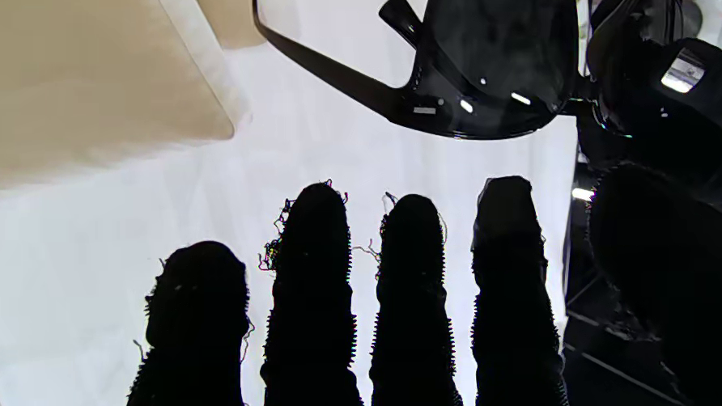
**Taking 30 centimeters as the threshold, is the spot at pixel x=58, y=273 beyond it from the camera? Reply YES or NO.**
YES

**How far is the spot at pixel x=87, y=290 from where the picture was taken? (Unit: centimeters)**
Estimated at 44.8 centimeters.

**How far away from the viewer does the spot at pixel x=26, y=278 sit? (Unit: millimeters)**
Roughly 416 millimeters from the viewpoint.

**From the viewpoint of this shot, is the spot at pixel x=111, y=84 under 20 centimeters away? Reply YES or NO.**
NO

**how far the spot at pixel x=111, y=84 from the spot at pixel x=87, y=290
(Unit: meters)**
Approximately 0.196 meters.

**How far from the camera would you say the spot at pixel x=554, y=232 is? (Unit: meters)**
Close to 1.150 meters.

